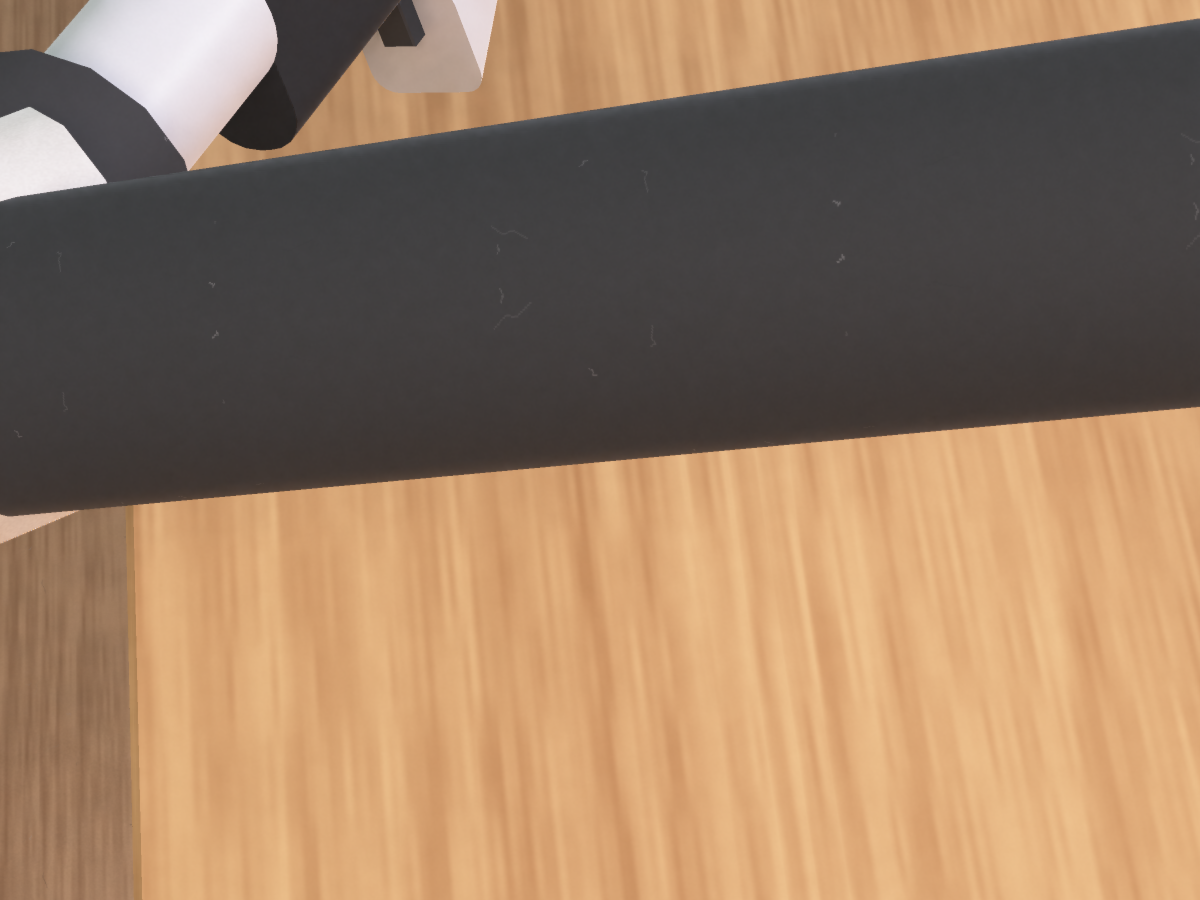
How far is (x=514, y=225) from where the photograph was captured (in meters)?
0.763

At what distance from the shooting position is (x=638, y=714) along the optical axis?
39.95 inches

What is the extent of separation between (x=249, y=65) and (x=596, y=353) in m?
0.230

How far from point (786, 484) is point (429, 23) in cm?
14.3

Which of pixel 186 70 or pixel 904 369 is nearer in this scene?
pixel 904 369

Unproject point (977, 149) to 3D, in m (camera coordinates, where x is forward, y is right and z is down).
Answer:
(0.709, 0.062, -0.049)

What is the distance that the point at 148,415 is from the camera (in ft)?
2.683

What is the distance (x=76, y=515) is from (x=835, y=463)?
954 mm

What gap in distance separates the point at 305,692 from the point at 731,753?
101 mm

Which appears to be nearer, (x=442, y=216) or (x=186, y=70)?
(x=442, y=216)

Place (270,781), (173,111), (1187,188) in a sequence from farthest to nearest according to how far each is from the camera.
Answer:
1. (270,781)
2. (173,111)
3. (1187,188)

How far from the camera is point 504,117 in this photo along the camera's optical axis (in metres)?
1.155

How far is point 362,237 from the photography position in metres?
0.784

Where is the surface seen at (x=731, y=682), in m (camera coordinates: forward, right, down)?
(1.022, 0.031, 0.055)

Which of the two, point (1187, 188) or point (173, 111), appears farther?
point (173, 111)

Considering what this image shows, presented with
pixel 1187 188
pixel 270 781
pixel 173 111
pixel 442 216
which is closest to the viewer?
pixel 1187 188

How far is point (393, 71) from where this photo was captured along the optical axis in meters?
1.063

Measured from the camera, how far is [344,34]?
100.5 centimetres

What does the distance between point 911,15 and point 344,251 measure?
0.431 metres

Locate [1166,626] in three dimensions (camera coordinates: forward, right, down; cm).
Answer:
(103.7, 13.5, 4.2)

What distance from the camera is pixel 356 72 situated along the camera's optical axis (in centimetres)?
116.6

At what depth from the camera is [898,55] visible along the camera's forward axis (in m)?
1.175

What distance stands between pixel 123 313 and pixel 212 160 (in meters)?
0.331
